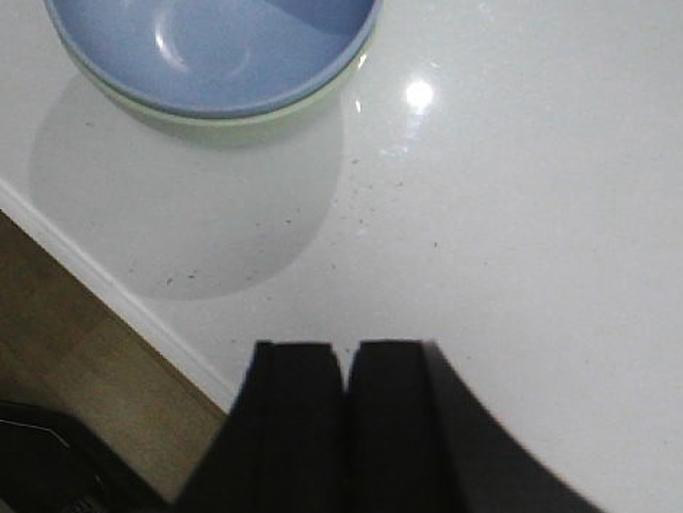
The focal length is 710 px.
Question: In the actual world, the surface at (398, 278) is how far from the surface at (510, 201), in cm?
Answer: 6.5

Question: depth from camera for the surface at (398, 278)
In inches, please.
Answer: 12.2

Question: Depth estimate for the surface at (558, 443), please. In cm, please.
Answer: 29.3

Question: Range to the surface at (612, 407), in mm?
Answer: 299

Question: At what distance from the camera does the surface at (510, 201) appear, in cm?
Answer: 32.7

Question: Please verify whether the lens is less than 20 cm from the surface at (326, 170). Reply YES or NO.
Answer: NO

